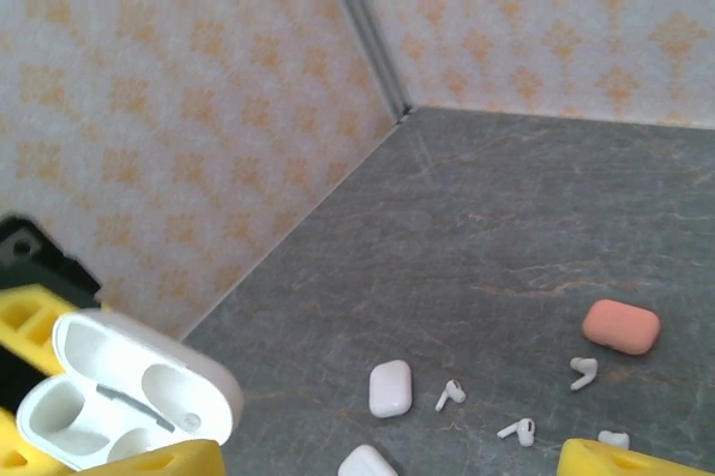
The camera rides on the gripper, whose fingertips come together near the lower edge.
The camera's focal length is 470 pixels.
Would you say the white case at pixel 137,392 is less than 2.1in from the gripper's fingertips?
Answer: No.
